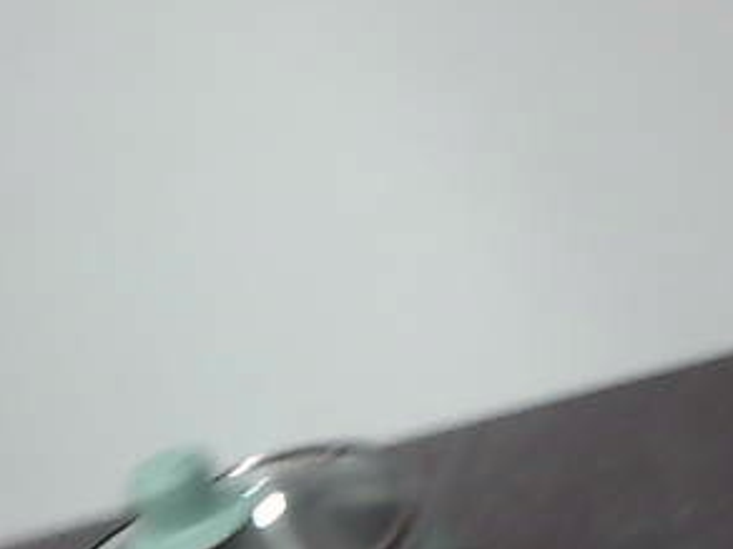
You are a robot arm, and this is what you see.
The estimated depth of pixel <586, 399> from the camera is seven hundred fifty-four millimetres.
Between pixel <581, 56> and pixel <234, 349>, the more distant from the lens is pixel <234, 349>.
Relative to the camera, pixel <573, 347> sits at a depth of seven hundred sixty-nine millimetres.
The picture puts pixel <666, 149> at a depth of seven hundred thirteen millimetres.
The straight-line distance between pixel <330, 41> and pixel <684, 114> is two hundred thirty-three millimetres.
Pixel <330, 41> is at a depth of seven hundred fifty-one millimetres.
